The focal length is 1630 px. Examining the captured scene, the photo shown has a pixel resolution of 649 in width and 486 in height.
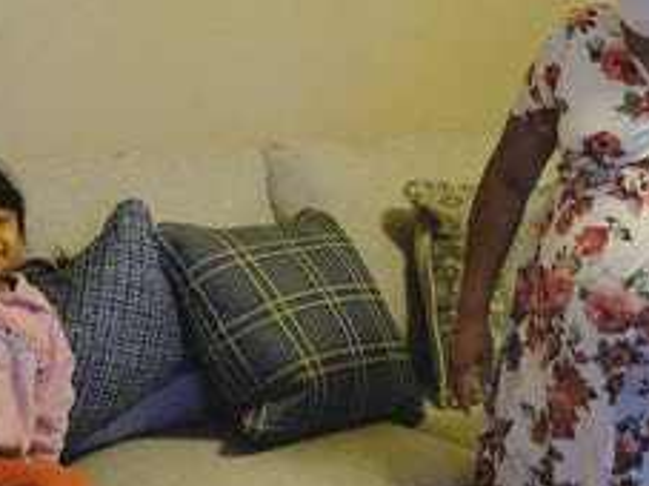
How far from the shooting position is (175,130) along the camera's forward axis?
3.31m

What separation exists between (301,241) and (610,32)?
0.78 m

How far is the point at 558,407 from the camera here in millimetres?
2151

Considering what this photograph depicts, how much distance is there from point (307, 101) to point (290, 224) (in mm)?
687

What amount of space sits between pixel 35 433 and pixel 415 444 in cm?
60

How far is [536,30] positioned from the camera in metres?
3.79

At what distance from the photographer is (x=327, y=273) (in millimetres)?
2723

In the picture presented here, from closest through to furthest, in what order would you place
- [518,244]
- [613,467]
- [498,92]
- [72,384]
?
[613,467]
[72,384]
[518,244]
[498,92]

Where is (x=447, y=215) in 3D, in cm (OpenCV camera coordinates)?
(22, -5, 292)

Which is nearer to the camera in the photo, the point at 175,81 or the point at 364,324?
the point at 364,324

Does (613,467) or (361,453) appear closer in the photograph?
(613,467)

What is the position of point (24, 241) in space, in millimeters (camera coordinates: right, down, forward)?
(-467, -1, 2590)

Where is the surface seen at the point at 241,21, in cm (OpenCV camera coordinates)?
(-16, -44, 335)

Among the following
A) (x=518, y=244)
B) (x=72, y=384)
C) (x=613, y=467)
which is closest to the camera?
(x=613, y=467)

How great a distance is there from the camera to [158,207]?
283 cm

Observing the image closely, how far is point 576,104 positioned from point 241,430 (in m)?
0.80

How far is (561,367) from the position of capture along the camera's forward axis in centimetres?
214

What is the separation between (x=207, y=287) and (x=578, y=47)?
2.48 feet

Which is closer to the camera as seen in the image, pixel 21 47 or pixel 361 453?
pixel 361 453

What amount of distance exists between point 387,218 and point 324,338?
434 mm

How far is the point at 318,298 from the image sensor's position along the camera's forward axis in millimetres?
2668

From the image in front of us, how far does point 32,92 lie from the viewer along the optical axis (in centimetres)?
314

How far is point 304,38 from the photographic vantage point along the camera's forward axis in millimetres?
3431
